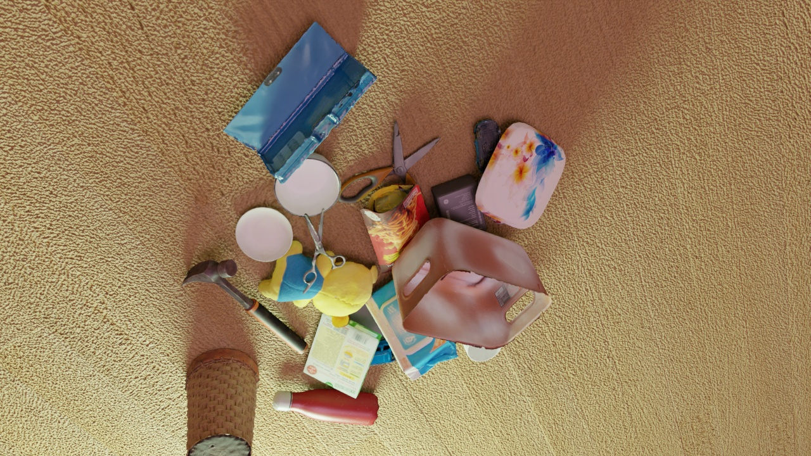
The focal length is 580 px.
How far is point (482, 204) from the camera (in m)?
1.122
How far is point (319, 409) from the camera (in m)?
1.278
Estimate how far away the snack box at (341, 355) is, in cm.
123.8
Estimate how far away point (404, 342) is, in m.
1.144
